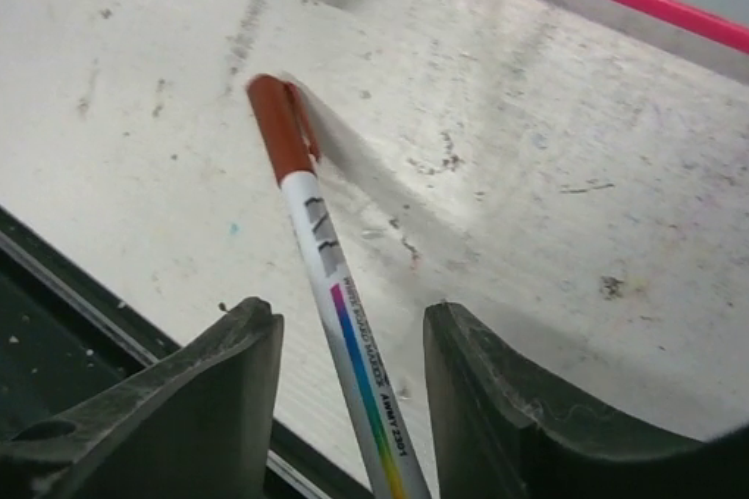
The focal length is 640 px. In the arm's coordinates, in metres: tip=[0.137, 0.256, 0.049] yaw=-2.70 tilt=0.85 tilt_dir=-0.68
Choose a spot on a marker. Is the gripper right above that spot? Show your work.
Marker: pixel (329, 275)
Spot straight below the gripper: (418, 274)
Gap right in the picture ≈ -0.002 m
Gap up in the picture ≈ 0.010 m
Picture right, in the arm's axes = (cos(yaw), sin(yaw)) = (cos(-2.70), sin(-2.70)) = (-0.904, -0.427)
Picture up, in the arm's axes = (-sin(yaw), cos(yaw)) = (0.427, -0.904)
Move = gap right × picture right + gap up × picture up = -0.002 × (-0.904, -0.427) + 0.010 × (0.427, -0.904) = (0.006, -0.008) m
Target = tip + move = (0.137, 0.256) + (0.006, -0.008) = (0.143, 0.248) m
Distance to move = √(0.006² + (-0.008)²) = 0.010 m
Lined up (within 0.02 m)? 0.010 < 0.02, so yes
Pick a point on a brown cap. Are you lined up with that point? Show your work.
Brown cap: pixel (273, 96)
Spot straight below the gripper: (418, 274)
Gap right in the picture ≈ -0.041 m
Gap up in the picture ≈ 0.053 m
Picture right, in the arm's axes = (cos(yaw), sin(yaw)) = (cos(-2.70), sin(-2.70)) = (-0.904, -0.427)
Picture up, in the arm's axes = (-sin(yaw), cos(yaw)) = (0.427, -0.904)
Move = gap right × picture right + gap up × picture up = -0.041 × (-0.904, -0.427) + 0.053 × (0.427, -0.904) = (0.060, -0.030) m
Target = tip + move = (0.137, 0.256) + (0.060, -0.030) = (0.197, 0.226) m
Distance to move = √(0.060² + (-0.030)²) = 0.067 m
Lined up (within 0.02 m)? 0.067 ≥ 0.02, so no
